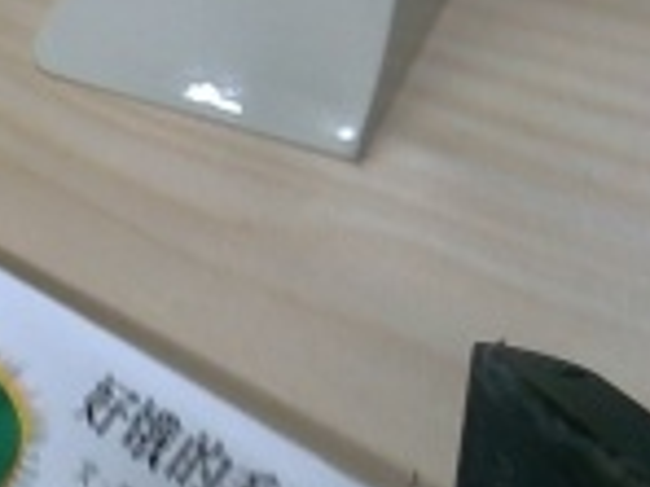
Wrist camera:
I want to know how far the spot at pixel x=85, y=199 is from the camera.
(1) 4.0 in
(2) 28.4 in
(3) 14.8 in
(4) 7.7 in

4

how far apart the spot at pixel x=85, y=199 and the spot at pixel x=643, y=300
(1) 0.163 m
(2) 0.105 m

2

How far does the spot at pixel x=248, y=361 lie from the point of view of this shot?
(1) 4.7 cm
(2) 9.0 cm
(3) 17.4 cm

3

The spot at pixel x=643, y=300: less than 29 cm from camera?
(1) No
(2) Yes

2

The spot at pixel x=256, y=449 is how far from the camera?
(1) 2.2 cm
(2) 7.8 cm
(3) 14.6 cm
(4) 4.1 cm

3

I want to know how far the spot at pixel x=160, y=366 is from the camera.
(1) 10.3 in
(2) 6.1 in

2

